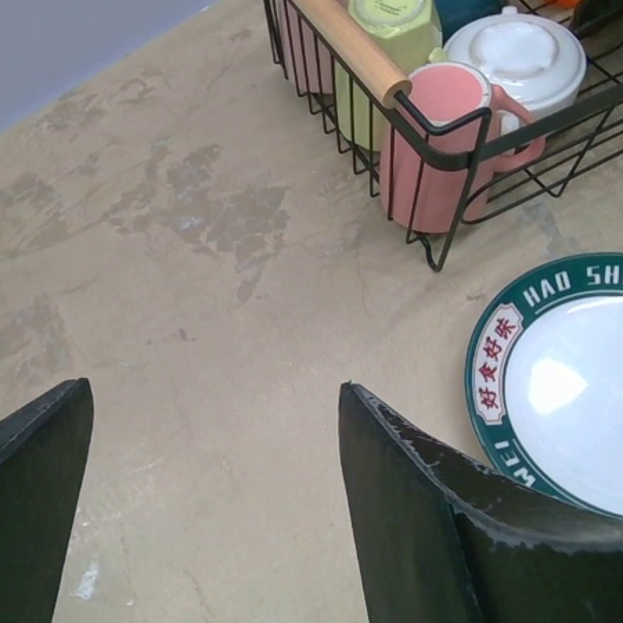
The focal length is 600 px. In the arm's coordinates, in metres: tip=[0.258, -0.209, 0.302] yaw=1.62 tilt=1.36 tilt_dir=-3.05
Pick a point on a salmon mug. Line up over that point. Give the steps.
Salmon mug: pixel (453, 90)
Spot straight below the gripper: (322, 544)
Error right in the image ≈ 0.113 m
Error up in the image ≈ 0.251 m
Image right, in the arm's axes = (cos(yaw), sin(yaw)) = (cos(1.62), sin(1.62)) = (-0.049, 0.999)
Image up, in the arm's axes = (-sin(yaw), cos(yaw)) = (-0.999, -0.049)
Move = error right × image right + error up × image up = 0.113 × (-0.049, 0.999) + 0.251 × (-0.999, -0.049) = (-0.256, 0.101) m
Goal = tip + move = (0.258, -0.209) + (-0.256, 0.101) = (0.002, -0.108) m
Length of the move = √((-0.256)² + 0.101²) = 0.275 m
Lined up before moving (within 0.02 m)? 0.275 ≥ 0.02, so no
